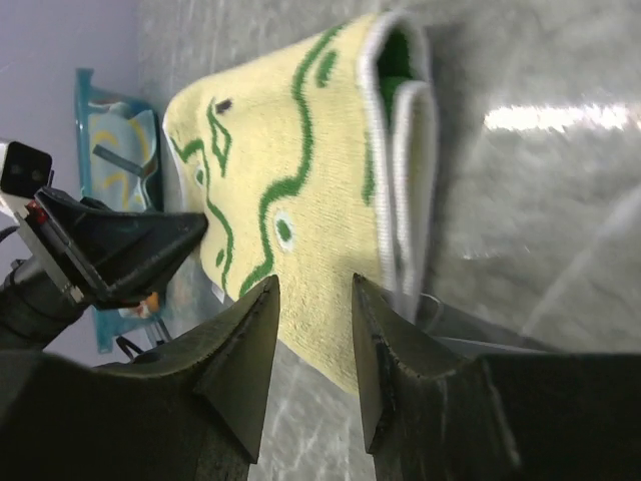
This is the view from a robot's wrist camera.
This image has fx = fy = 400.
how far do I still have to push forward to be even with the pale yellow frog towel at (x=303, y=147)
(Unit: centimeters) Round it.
About 5 centimeters.
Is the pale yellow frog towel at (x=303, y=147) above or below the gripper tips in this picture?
Above.
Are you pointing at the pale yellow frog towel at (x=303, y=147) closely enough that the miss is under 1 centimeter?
No.
